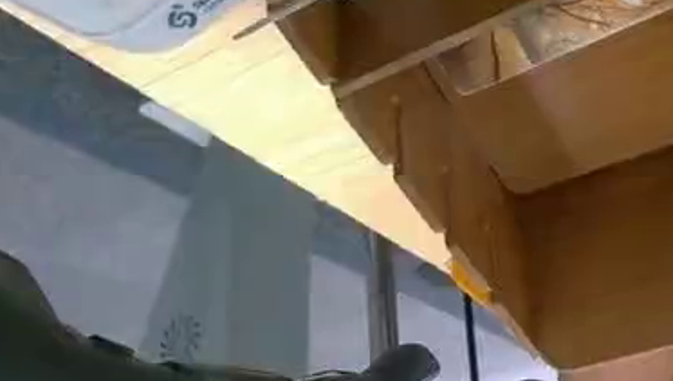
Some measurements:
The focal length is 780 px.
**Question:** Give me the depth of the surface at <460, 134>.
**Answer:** The depth is 0.234 m.

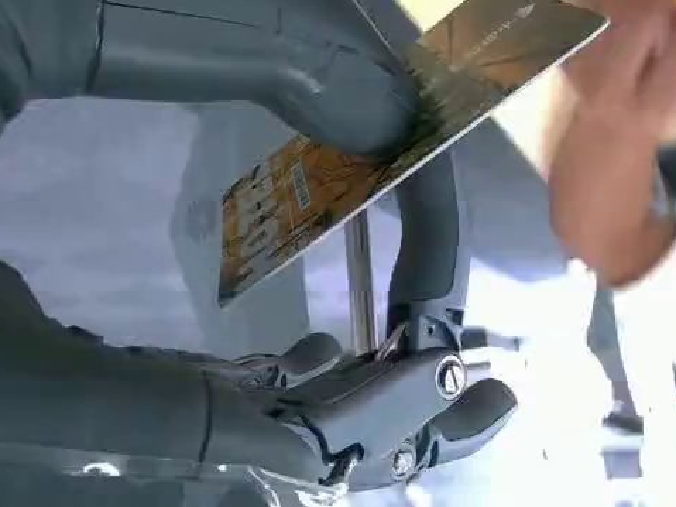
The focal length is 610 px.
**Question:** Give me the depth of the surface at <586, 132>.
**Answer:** The depth is 0.468 m.

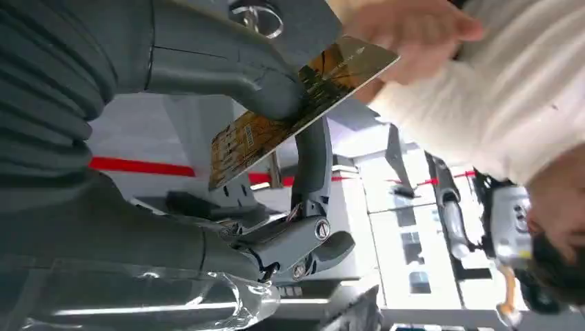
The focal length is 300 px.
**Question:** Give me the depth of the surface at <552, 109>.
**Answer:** The depth is 0.510 m.

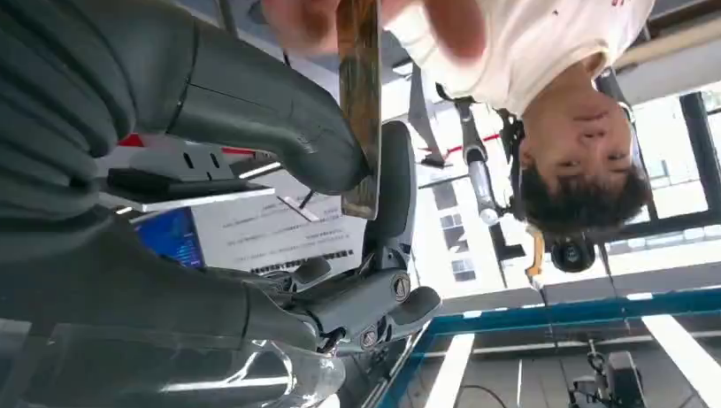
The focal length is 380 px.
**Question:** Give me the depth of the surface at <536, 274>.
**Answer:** The depth is 1.612 m.

